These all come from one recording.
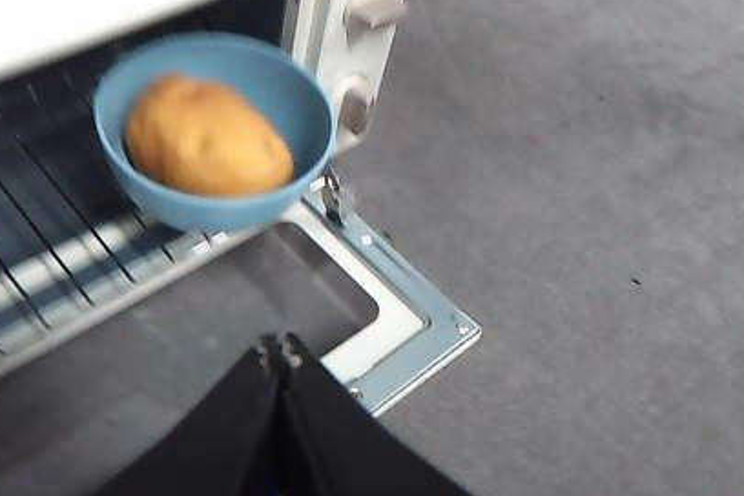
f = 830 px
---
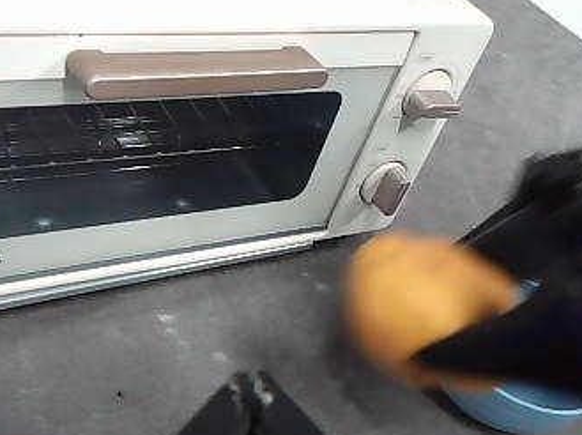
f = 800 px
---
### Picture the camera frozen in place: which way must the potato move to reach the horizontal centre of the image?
Left.

